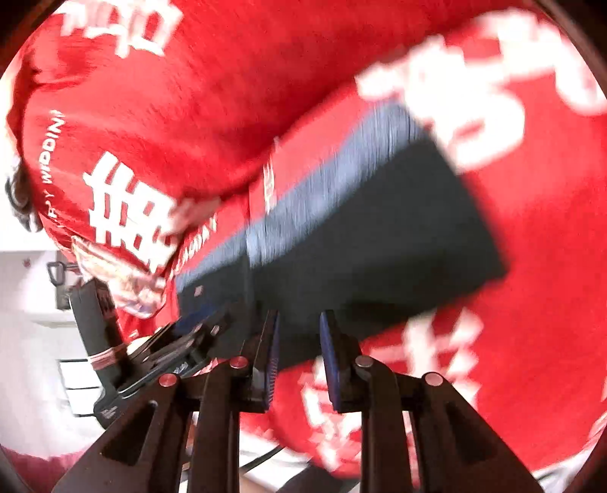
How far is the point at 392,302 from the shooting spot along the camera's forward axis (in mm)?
176

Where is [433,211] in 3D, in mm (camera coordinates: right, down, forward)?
(105, -37, 156)

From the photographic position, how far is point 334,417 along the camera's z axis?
8.09 inches

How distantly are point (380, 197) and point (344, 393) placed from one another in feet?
0.551

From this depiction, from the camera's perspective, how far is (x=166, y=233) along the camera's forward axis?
48.1cm

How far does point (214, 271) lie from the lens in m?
0.401

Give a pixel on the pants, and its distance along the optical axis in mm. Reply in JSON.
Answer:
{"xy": [379, 234], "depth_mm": 190}

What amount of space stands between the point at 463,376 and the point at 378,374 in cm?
12.1

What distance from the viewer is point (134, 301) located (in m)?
0.627

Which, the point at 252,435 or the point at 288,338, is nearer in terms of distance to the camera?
the point at 288,338

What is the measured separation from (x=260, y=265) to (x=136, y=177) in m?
0.295

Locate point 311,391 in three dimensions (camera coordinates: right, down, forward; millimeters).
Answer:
(15, 148, 231)

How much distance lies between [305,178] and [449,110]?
0.589 feet

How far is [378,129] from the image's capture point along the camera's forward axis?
0.195 metres

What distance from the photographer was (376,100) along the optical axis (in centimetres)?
20.9

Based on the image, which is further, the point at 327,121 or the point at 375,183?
the point at 327,121

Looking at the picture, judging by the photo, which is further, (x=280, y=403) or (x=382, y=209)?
(x=280, y=403)

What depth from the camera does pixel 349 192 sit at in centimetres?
21.6
